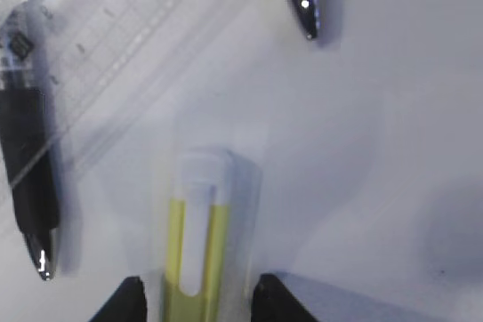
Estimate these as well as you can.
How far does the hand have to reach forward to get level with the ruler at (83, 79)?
approx. 1.2 centimetres
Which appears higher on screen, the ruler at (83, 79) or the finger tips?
the ruler at (83, 79)
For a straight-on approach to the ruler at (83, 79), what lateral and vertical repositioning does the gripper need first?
2.7 centimetres left, then 5.5 centimetres up
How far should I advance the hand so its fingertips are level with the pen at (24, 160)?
approx. 0.9 centimetres
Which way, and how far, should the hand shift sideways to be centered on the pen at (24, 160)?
4.4 centimetres left
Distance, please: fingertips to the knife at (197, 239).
approx. 1.8 centimetres
